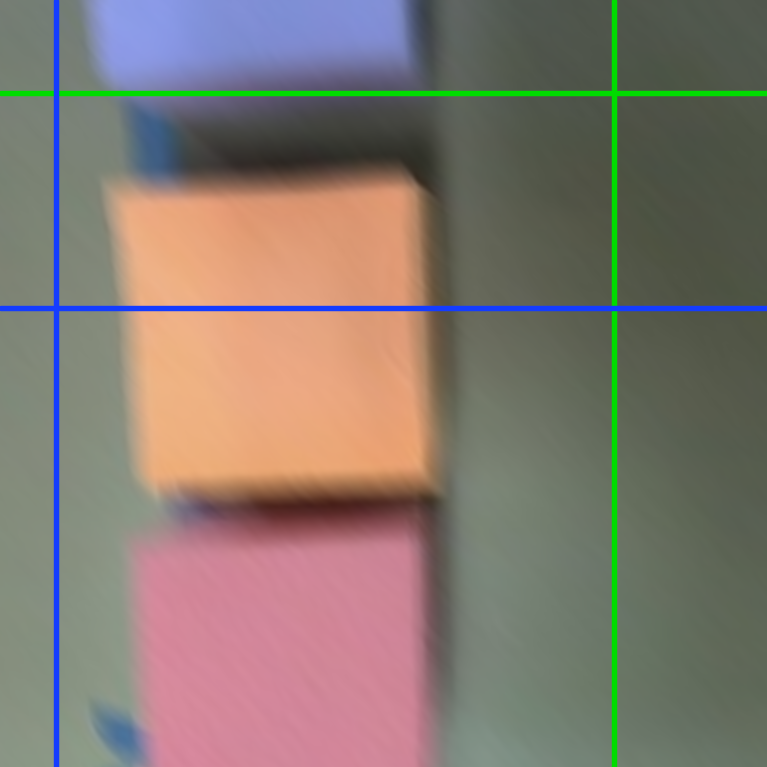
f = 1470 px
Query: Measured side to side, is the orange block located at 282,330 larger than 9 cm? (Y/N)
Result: N
